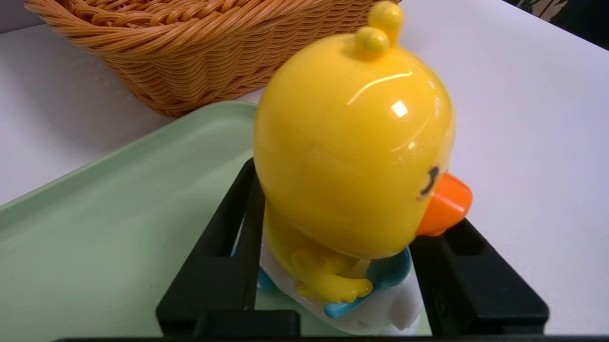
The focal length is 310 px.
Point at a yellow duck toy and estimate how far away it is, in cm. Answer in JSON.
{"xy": [354, 131], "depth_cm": 7.1}
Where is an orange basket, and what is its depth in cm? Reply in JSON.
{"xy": [193, 51], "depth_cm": 13.9}
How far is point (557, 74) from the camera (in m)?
0.31
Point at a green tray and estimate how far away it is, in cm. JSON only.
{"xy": [100, 232], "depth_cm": 15.5}
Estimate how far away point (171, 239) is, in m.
0.16
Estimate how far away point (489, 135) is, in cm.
24.1
